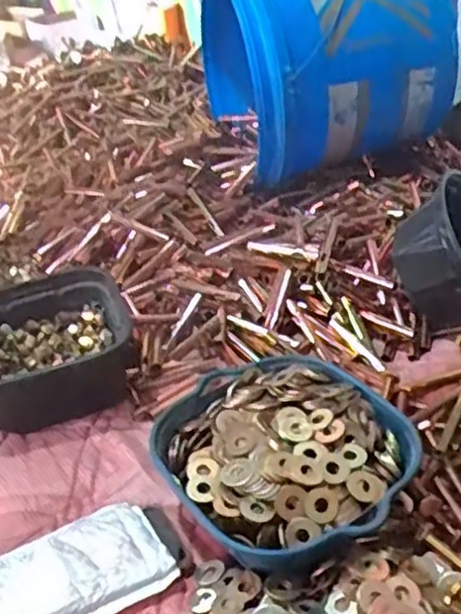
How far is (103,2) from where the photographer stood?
2.22 meters

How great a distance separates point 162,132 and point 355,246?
399mm

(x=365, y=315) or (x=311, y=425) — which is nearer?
(x=311, y=425)

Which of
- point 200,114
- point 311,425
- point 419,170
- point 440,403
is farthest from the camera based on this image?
point 200,114

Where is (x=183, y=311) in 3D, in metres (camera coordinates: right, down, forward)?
(-0.052, 0.006, 0.780)

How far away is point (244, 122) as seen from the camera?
108.4 centimetres

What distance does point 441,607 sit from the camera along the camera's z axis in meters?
0.46

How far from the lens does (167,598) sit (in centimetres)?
50.0

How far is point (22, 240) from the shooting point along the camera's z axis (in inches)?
38.70

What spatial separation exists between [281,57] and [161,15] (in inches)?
42.08

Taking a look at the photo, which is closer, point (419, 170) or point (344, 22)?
point (344, 22)

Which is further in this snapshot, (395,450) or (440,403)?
(440,403)

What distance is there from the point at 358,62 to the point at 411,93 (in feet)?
0.27

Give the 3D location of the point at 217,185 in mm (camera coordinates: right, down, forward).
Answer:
(-17, -165, 969)

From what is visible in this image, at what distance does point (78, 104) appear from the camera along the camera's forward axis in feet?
4.22

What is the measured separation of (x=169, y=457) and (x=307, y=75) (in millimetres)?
507

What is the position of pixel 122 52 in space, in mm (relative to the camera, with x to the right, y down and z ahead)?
(-199, -468, 1335)

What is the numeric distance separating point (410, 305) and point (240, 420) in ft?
0.92

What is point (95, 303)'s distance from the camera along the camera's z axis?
75.0cm

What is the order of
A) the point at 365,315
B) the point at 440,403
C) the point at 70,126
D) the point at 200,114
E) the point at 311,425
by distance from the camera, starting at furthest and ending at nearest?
the point at 70,126 → the point at 200,114 → the point at 365,315 → the point at 440,403 → the point at 311,425

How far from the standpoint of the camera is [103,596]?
1.613 feet

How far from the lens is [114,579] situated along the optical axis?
0.50 meters

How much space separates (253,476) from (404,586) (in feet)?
0.42
